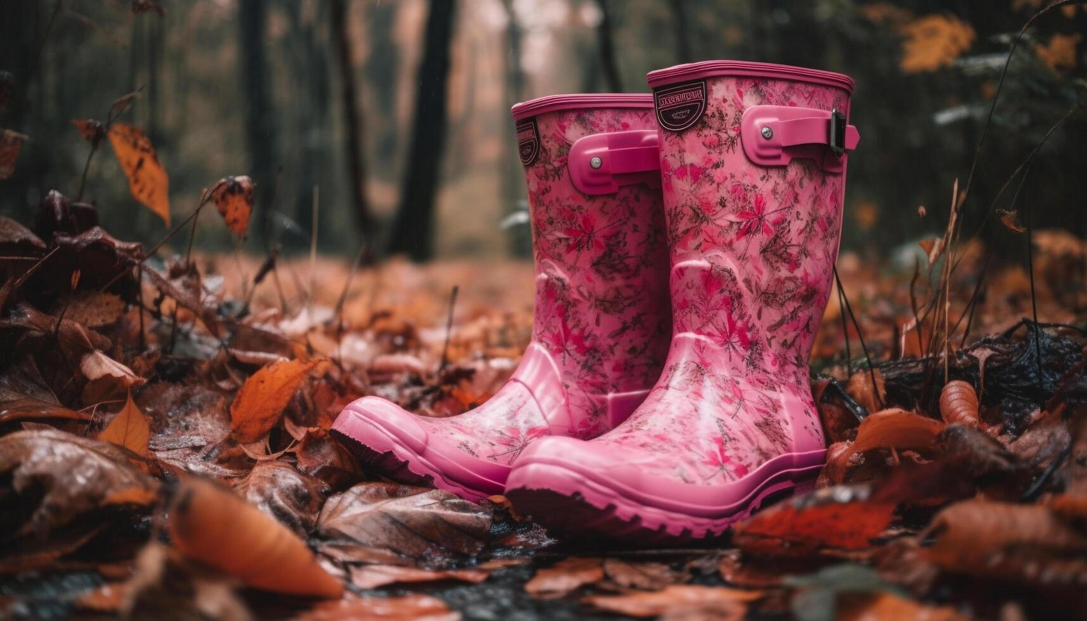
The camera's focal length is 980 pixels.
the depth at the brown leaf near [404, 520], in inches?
Approximately 22.2 in.
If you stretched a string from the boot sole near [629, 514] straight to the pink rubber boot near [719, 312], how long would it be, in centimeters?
The distance is about 18.9 cm.
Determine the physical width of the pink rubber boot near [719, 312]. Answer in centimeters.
Approximately 9.8 cm.
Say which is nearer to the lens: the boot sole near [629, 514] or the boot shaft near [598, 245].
Should be the boot sole.
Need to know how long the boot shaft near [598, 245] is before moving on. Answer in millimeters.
around 255 mm
